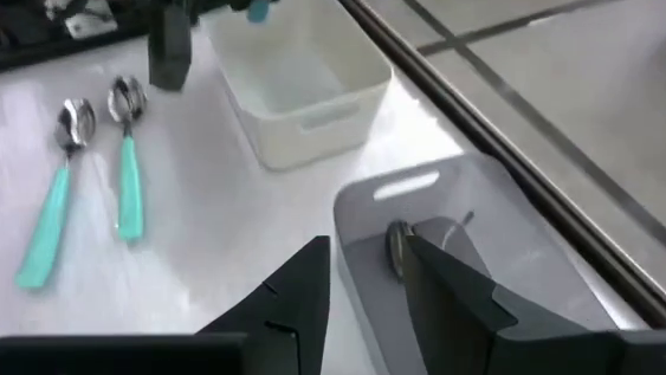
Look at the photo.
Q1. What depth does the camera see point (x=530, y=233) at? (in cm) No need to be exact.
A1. About 35 centimeters

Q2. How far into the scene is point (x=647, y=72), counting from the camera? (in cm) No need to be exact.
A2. About 184 centimeters

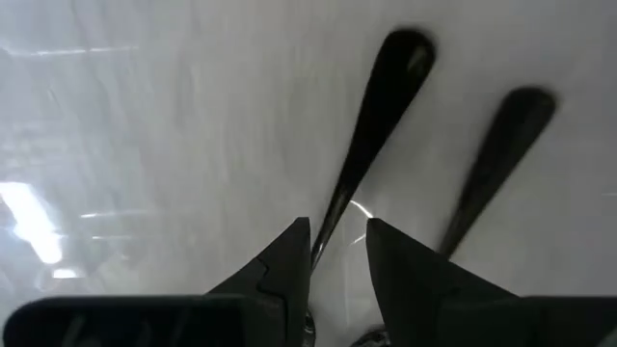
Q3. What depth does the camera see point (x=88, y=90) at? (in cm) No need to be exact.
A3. About 11 centimeters

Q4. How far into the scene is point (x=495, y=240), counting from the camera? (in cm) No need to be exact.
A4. About 13 centimeters

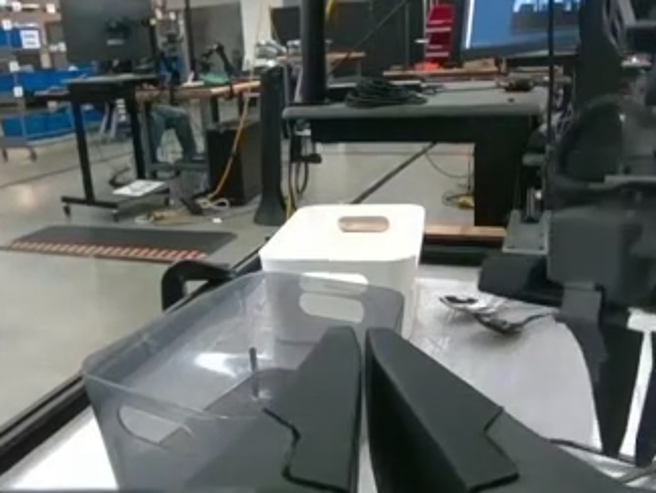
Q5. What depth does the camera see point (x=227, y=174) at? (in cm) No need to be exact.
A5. About 455 centimeters

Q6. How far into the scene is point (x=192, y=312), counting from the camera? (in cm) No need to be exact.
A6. About 48 centimeters

